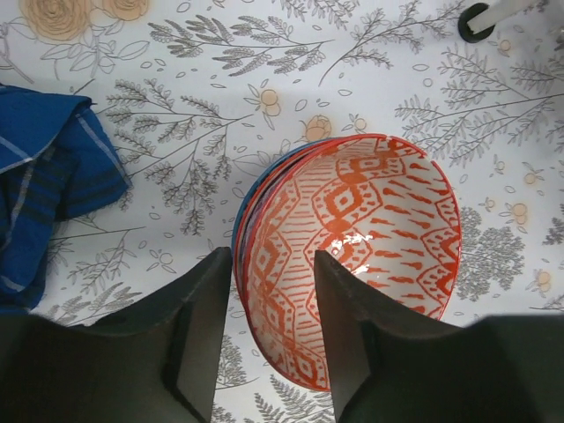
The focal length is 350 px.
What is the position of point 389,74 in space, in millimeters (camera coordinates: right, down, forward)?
(77, -94, 231)

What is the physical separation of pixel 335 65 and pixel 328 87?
0.049ft

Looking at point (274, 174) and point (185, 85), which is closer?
point (274, 174)

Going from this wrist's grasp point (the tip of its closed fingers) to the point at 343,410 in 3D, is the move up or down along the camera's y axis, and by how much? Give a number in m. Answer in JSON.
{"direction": "down", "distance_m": 0.030}

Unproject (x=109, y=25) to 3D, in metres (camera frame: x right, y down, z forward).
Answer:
(-0.100, -0.115, 0.207)

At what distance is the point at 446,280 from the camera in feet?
0.588

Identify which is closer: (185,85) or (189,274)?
(189,274)

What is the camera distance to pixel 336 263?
0.396 feet

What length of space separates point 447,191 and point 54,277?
23.9 centimetres

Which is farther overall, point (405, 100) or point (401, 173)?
point (405, 100)

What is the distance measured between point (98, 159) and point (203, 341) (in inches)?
5.85

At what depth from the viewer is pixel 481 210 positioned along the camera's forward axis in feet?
0.825

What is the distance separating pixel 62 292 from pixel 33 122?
116 millimetres

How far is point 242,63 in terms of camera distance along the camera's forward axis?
219 millimetres

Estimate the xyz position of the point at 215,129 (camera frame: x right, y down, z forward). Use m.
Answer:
(-0.038, -0.055, 0.222)

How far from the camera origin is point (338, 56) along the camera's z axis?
225 millimetres

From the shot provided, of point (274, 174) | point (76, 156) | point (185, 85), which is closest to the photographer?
point (274, 174)

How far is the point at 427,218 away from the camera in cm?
18.0

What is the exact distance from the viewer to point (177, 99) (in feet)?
0.713

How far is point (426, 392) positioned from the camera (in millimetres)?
45

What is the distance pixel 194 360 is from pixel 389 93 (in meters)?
0.214

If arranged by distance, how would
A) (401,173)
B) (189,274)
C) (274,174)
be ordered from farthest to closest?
1. (401,173)
2. (274,174)
3. (189,274)

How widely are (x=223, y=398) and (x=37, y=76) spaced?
0.245 m

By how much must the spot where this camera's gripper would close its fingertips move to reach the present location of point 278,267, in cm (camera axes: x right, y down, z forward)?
(0.3, 0.8, 2.3)

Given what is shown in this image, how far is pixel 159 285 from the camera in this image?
232 millimetres

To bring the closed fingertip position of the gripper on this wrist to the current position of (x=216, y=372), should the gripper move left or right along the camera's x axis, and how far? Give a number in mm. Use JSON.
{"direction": "left", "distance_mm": 18}

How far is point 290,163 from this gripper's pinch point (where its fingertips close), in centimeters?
4.1
